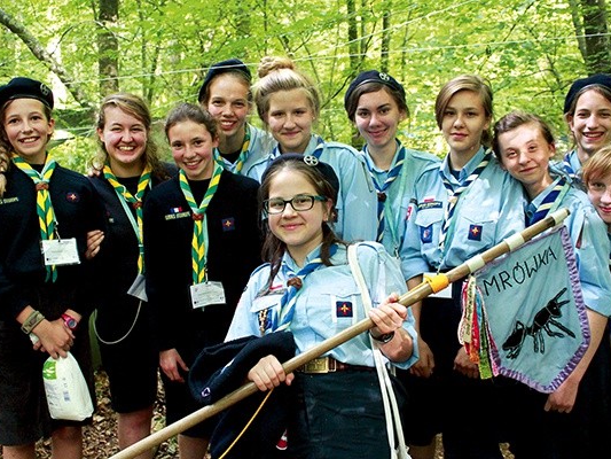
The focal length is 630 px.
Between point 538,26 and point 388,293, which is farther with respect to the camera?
point 538,26

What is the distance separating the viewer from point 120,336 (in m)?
3.46

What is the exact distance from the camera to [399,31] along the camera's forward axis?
835cm

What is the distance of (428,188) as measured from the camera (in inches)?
133

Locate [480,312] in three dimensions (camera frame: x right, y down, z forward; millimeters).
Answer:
(763, 362, 2728)

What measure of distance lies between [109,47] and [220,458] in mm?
6582

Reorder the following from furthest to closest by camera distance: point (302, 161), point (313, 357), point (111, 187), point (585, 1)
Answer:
point (585, 1) → point (111, 187) → point (302, 161) → point (313, 357)

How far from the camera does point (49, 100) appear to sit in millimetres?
3450

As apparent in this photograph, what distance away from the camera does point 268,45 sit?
7.03 m

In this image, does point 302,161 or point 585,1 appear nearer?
point 302,161

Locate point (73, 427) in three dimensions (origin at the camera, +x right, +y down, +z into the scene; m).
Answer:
(-1.24, 1.06, 3.37)

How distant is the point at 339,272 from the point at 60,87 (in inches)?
287

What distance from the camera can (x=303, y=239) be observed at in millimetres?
2643

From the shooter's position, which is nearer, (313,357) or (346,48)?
(313,357)

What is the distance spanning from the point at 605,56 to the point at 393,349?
16.6ft

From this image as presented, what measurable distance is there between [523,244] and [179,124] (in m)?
1.82

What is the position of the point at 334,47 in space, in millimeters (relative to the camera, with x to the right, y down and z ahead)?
(371, -2352, 8131)

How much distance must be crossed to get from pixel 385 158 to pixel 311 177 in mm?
975

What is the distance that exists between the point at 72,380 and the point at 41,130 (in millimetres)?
1313

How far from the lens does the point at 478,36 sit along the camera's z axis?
705cm

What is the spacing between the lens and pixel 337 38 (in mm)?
7779

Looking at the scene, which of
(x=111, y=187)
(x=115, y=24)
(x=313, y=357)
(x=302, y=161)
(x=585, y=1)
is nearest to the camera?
(x=313, y=357)

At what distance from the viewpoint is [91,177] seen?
3588 mm
